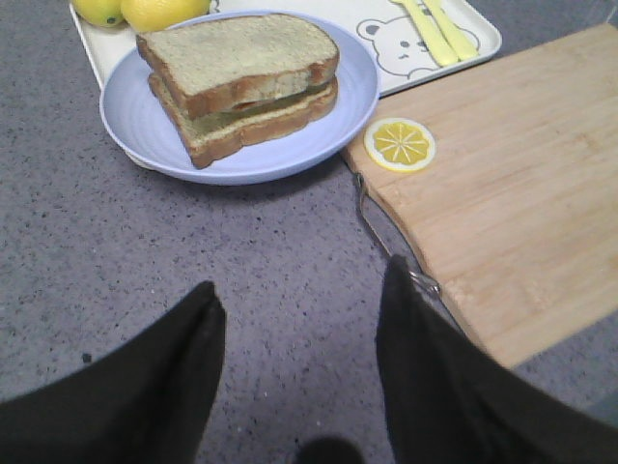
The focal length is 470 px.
[INFO] depth at the lemon slice seen at (401,144): 38.6 centimeters.
[INFO] depth at the white tray seen at (488,33): 48.7 centimeters.
[INFO] depth at the round pale blue plate seen at (136,116): 39.6 centimeters.
[INFO] depth at the sandwich seen at (242,92): 33.6 centimeters.
[INFO] depth at the bread seen at (237,53): 35.8 centimeters.
[INFO] depth at the spot at (103,129): 41.3 centimeters.
[INFO] range offset the spot at (261,392) behind the spot at (455,358): 20.6 centimeters.
[INFO] farther from lens, the spot at (319,153) or the spot at (241,16): The spot at (241,16).
